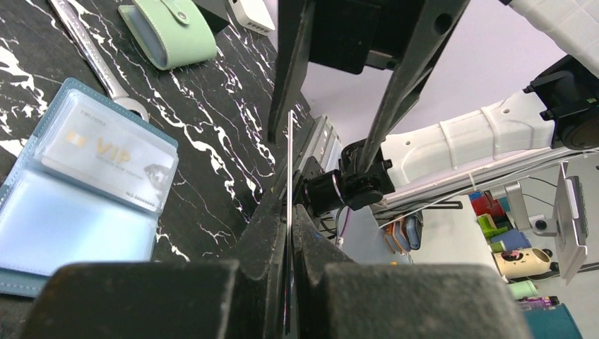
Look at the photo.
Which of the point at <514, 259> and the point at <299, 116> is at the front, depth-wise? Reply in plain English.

The point at <299, 116>, it seems.

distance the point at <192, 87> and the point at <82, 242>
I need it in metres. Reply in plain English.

Around 0.229 metres.

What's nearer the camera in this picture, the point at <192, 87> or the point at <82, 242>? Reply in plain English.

The point at <82, 242> sits closer.

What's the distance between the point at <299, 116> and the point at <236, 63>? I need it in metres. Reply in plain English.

Around 0.183 metres.

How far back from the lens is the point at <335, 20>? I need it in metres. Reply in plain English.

0.171 metres, roughly.

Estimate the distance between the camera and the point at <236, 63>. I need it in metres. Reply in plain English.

Close to 0.490 metres.

